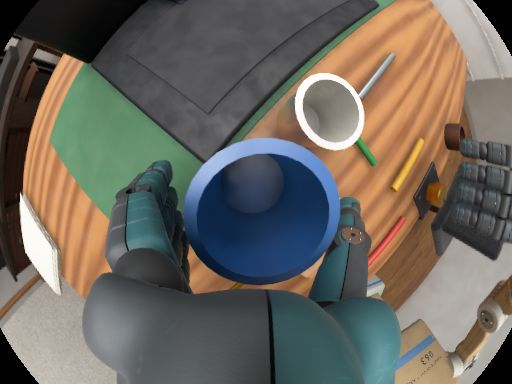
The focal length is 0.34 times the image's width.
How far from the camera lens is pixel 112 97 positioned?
0.17 meters

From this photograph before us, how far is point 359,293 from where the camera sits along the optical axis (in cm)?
6.8

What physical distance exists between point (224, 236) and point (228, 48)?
0.709ft

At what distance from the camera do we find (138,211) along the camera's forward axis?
6.4 cm

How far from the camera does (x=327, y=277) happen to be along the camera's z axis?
82mm

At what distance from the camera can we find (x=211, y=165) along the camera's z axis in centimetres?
8.8

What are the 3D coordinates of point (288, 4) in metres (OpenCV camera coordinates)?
(0.048, -0.276, 0.146)

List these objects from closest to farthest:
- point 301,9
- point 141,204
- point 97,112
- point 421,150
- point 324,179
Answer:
point 141,204 → point 324,179 → point 301,9 → point 97,112 → point 421,150

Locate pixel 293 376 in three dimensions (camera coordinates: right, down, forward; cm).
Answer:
(0.5, 2.6, 1.4)

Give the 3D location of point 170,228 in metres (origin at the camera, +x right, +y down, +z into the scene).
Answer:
(-0.066, 0.028, 0.122)

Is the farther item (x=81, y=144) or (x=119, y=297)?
(x=81, y=144)

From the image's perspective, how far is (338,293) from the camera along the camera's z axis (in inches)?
2.71

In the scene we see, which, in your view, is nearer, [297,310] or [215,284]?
[297,310]

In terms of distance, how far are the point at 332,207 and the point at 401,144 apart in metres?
0.27

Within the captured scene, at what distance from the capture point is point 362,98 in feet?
0.65

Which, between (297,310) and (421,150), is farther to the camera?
(421,150)

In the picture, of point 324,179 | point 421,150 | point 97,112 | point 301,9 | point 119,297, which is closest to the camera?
point 119,297

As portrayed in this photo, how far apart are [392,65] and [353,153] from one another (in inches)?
8.47

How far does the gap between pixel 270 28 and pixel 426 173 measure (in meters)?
0.40

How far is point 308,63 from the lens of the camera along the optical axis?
18.8 centimetres

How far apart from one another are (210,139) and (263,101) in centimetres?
7.9

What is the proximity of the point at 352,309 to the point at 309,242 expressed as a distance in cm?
7.9

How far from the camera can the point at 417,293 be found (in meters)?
1.53
